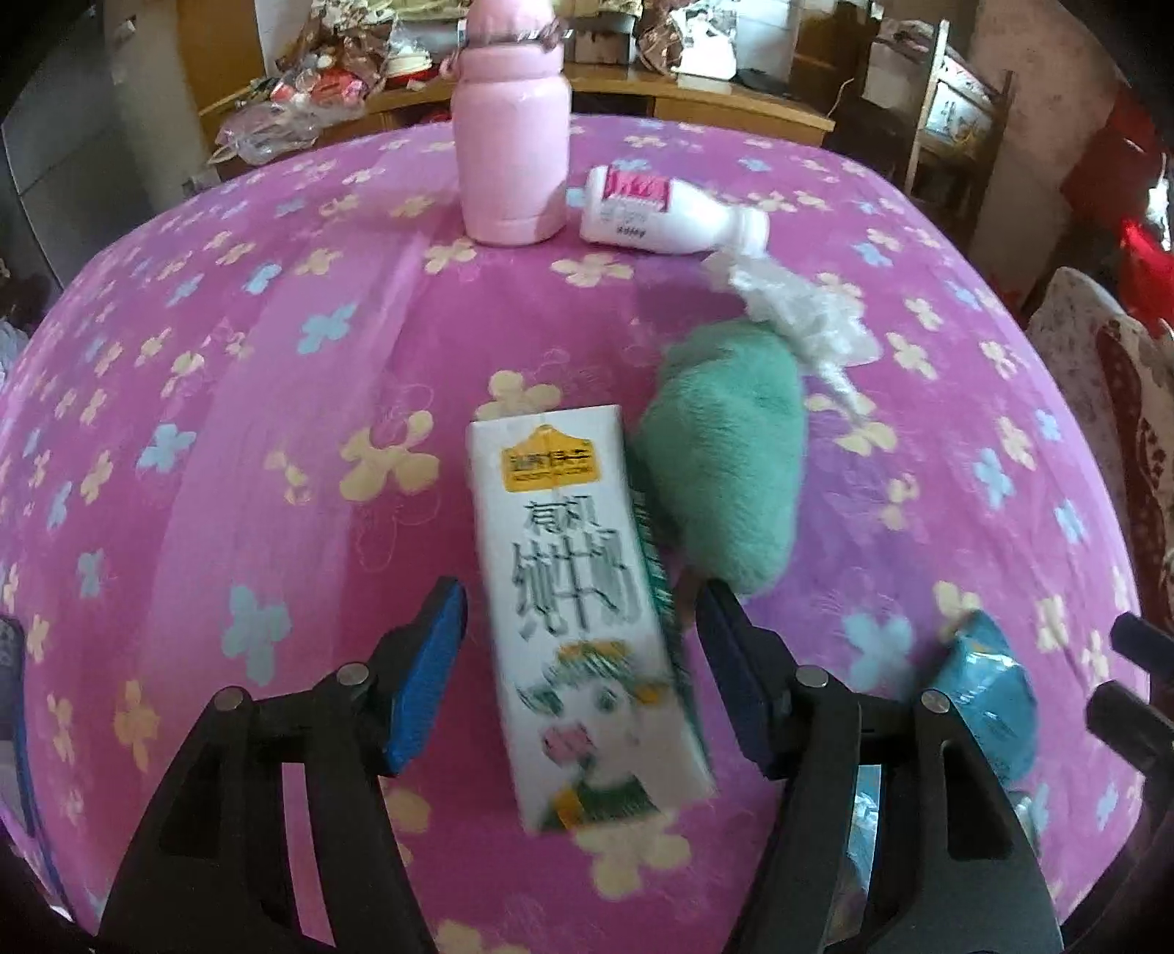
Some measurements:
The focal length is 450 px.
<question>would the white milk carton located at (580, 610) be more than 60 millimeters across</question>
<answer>Nope.</answer>
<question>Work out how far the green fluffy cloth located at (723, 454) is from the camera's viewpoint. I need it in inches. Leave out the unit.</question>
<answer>4.6</answer>
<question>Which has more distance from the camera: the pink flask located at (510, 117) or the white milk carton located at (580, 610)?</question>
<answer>pink flask</answer>
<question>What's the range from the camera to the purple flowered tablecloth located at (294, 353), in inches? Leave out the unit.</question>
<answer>8.0</answer>
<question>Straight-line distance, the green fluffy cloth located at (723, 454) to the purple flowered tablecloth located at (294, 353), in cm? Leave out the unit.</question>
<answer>22.1</answer>
